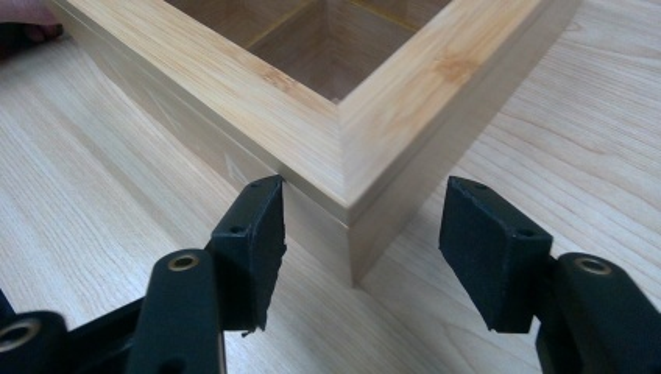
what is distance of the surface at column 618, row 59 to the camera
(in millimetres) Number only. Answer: 213
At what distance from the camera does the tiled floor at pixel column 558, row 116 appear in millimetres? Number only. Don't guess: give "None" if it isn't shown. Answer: None
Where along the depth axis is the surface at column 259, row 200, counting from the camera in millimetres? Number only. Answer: 82
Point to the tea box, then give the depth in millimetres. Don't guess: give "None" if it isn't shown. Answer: column 343, row 117, 92mm
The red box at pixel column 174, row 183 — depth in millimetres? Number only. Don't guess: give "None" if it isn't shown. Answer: None
